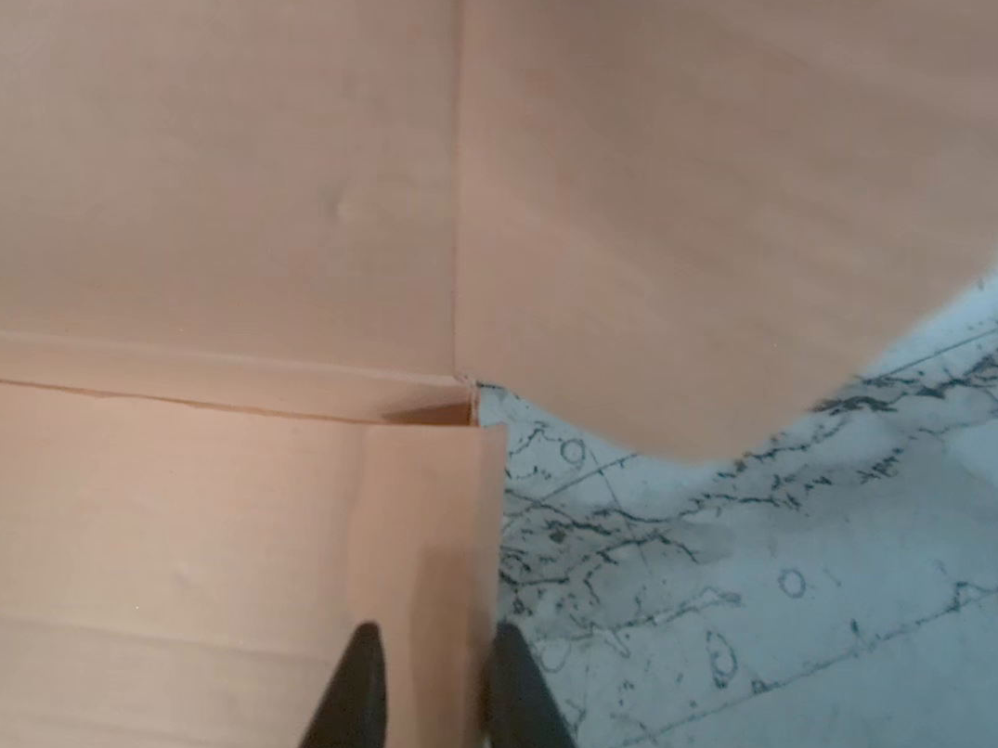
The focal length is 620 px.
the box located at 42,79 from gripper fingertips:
0.088 m
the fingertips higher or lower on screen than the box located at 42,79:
lower
